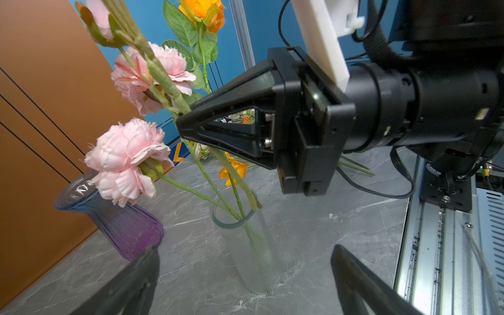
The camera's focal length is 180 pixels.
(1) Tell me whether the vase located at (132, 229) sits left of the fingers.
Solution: yep
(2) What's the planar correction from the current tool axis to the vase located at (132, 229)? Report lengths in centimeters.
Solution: Shift 26.4 cm left and 24.7 cm down.
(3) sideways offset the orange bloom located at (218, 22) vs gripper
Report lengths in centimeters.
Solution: Maybe 3.8 cm left.
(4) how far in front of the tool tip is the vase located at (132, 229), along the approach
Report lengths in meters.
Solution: About 0.241 m, forward only.
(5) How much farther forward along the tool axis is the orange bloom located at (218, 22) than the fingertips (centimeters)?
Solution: The orange bloom located at (218, 22): 26.7 cm.
